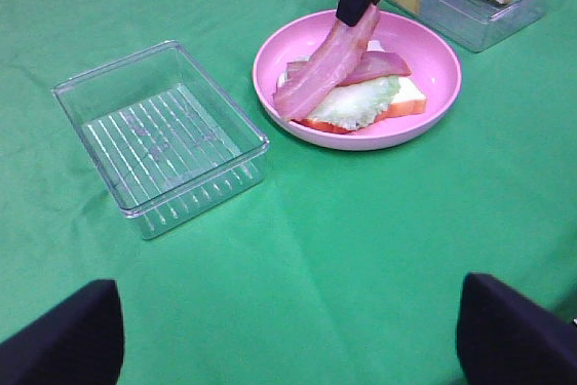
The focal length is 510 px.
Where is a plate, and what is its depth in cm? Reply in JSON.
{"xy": [430, 58], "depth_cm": 54.8}
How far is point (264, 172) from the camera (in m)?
0.461
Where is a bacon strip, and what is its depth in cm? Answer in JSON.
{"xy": [335, 60], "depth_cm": 47.3}
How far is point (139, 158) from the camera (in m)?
0.489
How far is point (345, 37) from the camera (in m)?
0.464
